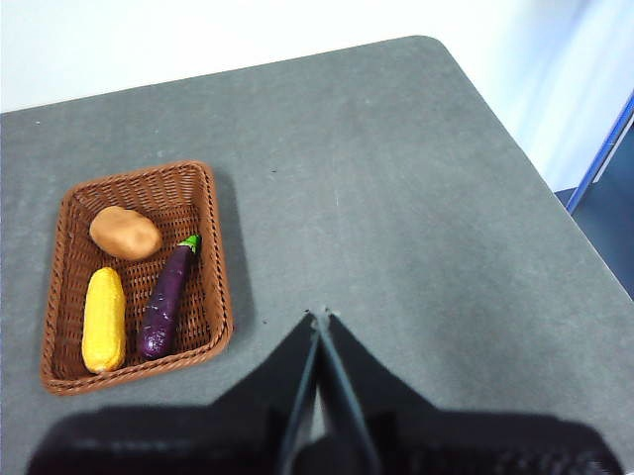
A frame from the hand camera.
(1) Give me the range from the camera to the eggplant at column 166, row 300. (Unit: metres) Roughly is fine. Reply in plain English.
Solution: The eggplant at column 166, row 300 sits 0.49 m from the camera.
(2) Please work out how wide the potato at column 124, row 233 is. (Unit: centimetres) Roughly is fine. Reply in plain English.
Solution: The physical width of the potato at column 124, row 233 comes out to 6 cm.
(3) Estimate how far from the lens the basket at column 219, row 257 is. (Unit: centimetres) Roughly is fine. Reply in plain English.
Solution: From where the picture was taken, the basket at column 219, row 257 is about 51 cm away.
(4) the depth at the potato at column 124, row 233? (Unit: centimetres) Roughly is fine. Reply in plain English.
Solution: Measured from the camera, the potato at column 124, row 233 is 52 cm away.
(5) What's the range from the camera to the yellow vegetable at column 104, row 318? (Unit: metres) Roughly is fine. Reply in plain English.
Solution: Along the camera's viewing axis, the yellow vegetable at column 104, row 318 is 0.48 m out.
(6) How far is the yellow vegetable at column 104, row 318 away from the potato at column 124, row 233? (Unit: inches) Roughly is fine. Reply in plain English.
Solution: Between the yellow vegetable at column 104, row 318 and the potato at column 124, row 233, the distance is 4 in.
